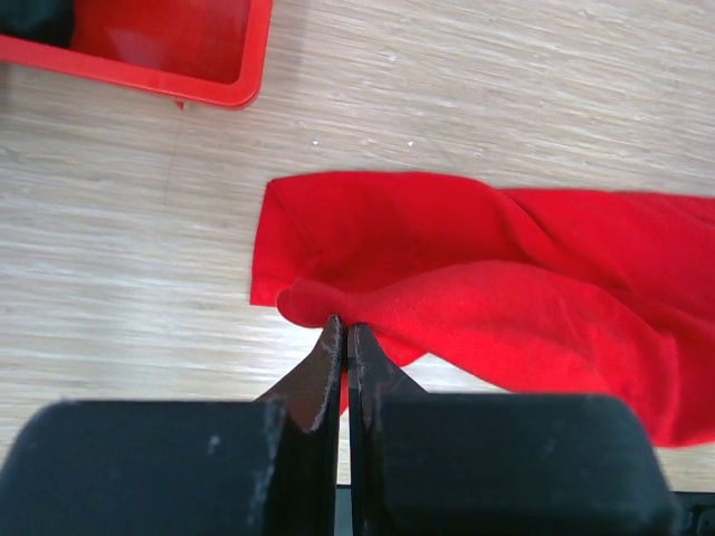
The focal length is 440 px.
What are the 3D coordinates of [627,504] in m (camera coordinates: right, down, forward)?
(0.018, 0.016, 0.030)

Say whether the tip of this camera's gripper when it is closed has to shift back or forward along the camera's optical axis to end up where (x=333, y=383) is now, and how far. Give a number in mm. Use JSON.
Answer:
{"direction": "back", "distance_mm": 61}

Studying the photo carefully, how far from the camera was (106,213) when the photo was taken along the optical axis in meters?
0.339

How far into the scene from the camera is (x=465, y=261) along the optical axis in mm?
390

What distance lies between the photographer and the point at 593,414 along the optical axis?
0.110ft

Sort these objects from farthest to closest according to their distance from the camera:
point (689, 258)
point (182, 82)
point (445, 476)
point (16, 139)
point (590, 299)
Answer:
point (689, 258) → point (590, 299) → point (16, 139) → point (182, 82) → point (445, 476)

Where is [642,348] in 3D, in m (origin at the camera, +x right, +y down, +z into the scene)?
(0.262, 0.072, 0.400)

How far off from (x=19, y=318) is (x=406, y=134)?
0.342 m

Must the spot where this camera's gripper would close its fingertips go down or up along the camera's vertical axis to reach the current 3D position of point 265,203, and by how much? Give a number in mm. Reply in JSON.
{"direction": "up", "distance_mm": 73}

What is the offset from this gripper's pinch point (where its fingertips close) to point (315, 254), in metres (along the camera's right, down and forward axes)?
(-0.033, -0.032, 0.222)

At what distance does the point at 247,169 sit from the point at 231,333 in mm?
136

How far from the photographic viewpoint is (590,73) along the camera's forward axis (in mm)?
399

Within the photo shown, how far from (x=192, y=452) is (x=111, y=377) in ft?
1.249

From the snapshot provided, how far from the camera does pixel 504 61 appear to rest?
1.257 feet

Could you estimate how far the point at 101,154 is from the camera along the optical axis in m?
0.334

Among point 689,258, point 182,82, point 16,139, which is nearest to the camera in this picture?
point 182,82

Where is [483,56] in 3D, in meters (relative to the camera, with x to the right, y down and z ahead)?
(0.109, -0.187, 0.379)

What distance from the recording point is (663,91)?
1.359 ft

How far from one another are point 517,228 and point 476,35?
17.1 centimetres

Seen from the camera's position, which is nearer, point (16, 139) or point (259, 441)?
point (259, 441)

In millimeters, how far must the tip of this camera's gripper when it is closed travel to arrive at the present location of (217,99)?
193

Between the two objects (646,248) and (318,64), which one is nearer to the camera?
(318,64)

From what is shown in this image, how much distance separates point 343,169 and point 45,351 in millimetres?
279

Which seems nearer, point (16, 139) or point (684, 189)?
point (16, 139)

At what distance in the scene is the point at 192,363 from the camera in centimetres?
36.3

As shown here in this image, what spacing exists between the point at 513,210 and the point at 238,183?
0.780 ft

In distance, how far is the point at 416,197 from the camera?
1.247 feet
